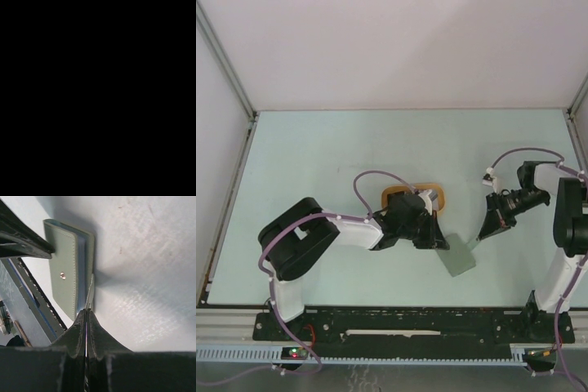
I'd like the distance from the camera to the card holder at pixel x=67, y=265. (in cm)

roughly 18.2 centimetres

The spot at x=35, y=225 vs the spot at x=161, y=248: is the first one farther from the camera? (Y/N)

Y

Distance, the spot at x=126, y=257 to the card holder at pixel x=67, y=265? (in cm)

roughly 6.4 centimetres

